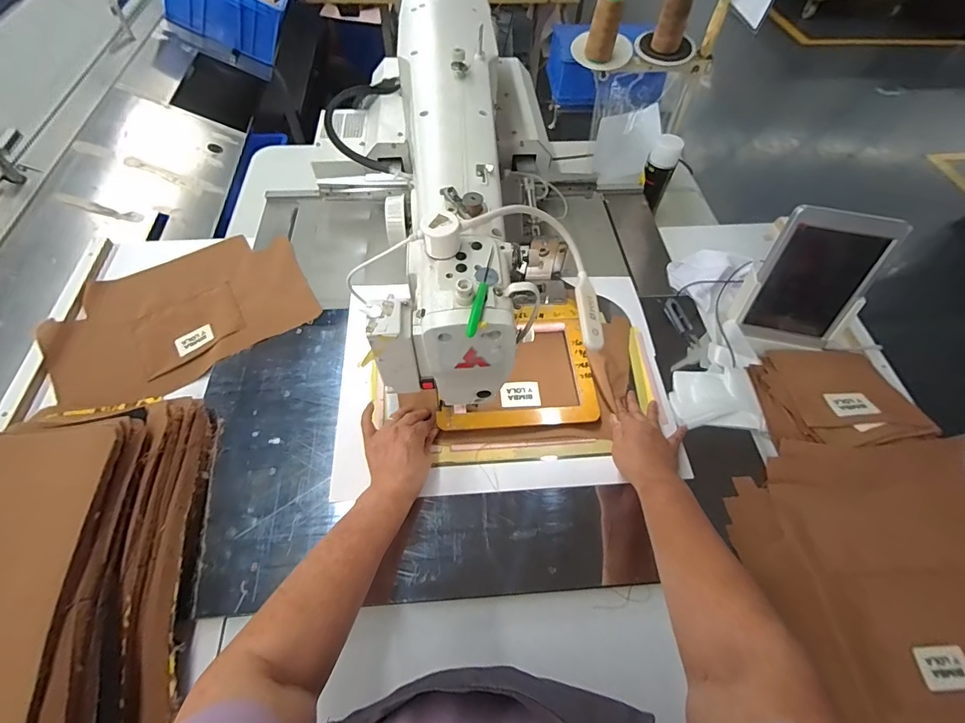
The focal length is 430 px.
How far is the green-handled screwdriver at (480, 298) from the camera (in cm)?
43.2
